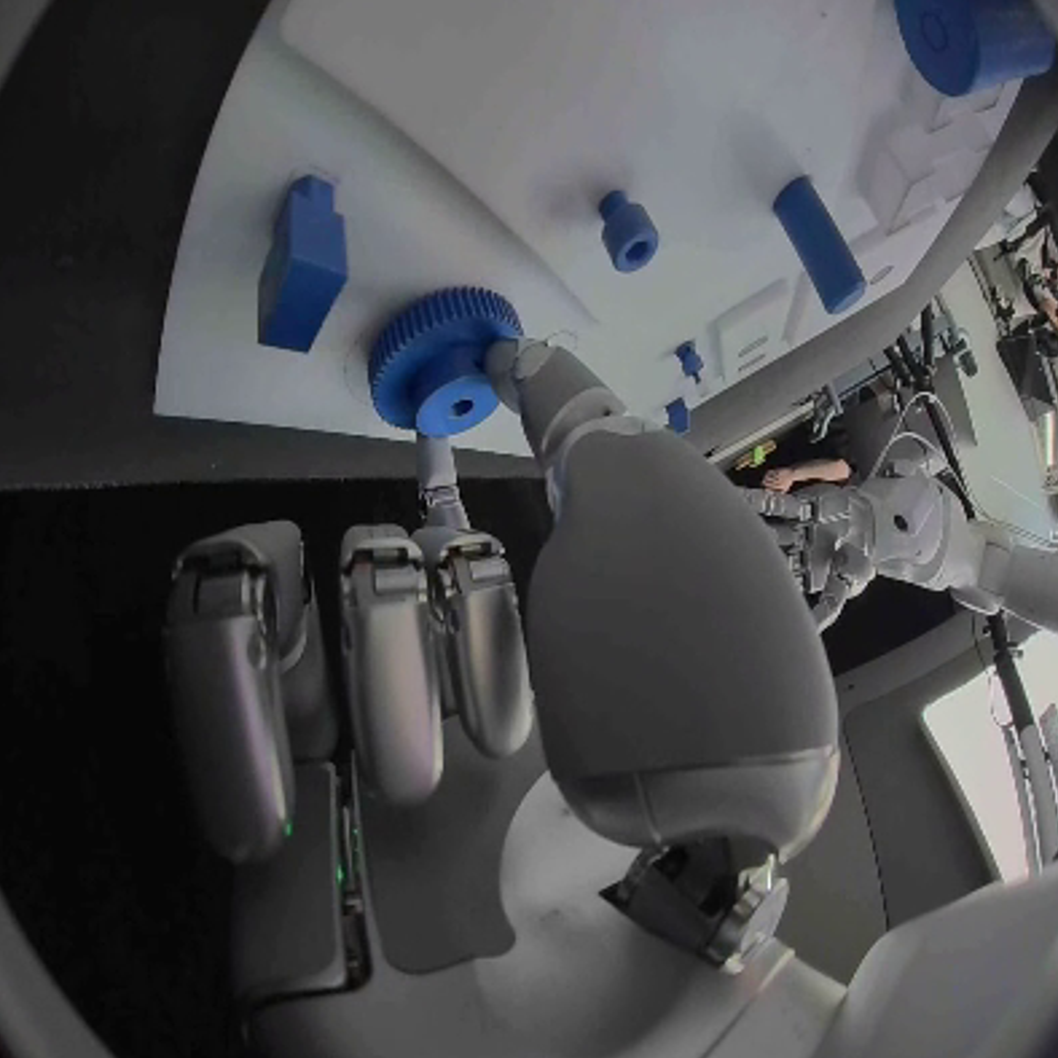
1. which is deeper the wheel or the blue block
The wheel.
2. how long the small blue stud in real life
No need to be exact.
2 cm.
